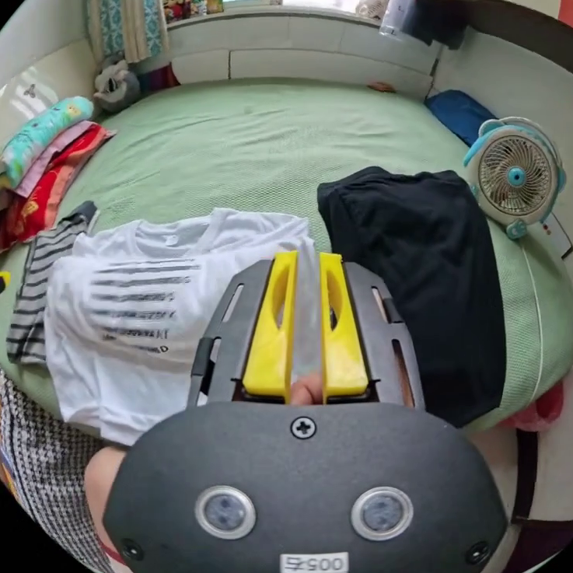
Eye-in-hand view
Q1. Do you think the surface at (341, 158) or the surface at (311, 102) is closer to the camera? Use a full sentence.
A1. Between the surface at (311, 102) and the surface at (341, 158), the nearer to the camera turns out to be the surface at (341, 158).

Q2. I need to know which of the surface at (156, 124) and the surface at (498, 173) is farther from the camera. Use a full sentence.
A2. Out of the surface at (156, 124) and the surface at (498, 173), the one further from the camera is the surface at (156, 124).

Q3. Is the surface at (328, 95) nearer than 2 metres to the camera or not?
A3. yep

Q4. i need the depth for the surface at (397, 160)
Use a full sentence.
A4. Relative to the camera, the surface at (397, 160) sits at a depth of 0.483 metres.

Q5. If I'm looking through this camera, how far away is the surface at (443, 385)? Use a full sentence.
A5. Looking through the camera, the surface at (443, 385) is about 0.169 metres away.

